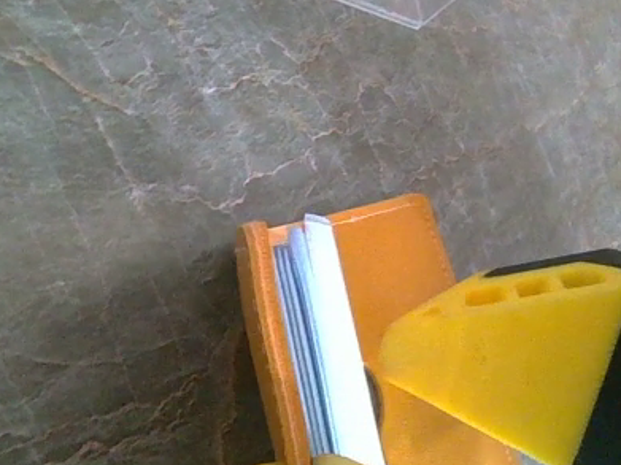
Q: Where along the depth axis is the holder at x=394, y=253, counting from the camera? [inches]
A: approximately 7.8 inches
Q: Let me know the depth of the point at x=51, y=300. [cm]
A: approximately 12.4 centimeters
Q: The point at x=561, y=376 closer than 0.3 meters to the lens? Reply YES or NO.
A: YES
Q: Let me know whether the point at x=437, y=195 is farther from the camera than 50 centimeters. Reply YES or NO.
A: NO
